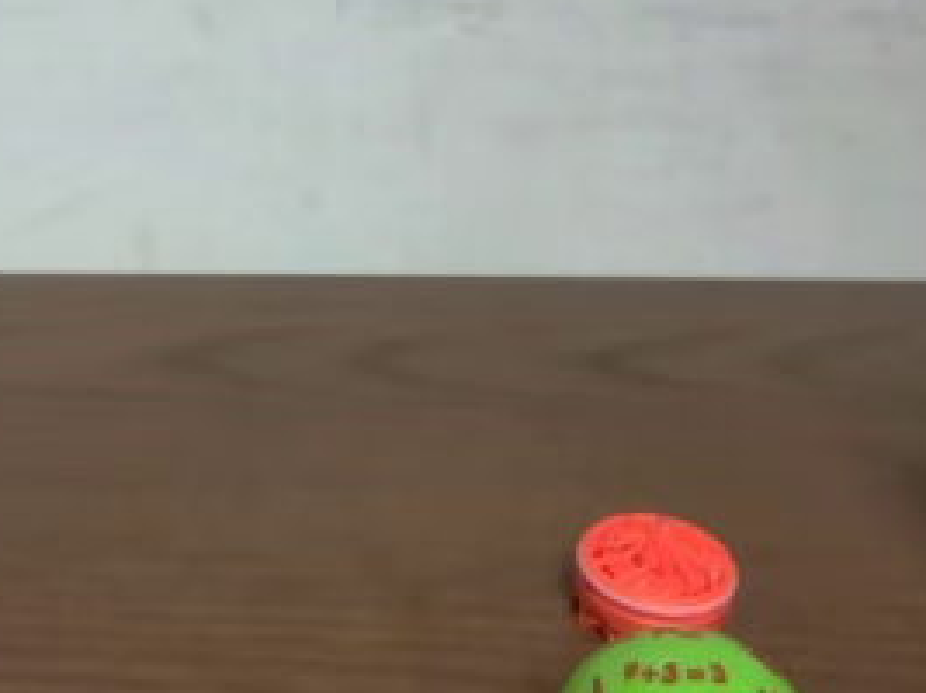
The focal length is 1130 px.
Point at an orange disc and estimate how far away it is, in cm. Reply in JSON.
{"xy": [657, 566], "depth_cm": 36.7}
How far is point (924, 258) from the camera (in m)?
0.627
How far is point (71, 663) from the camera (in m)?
0.357
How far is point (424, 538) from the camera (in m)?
0.417
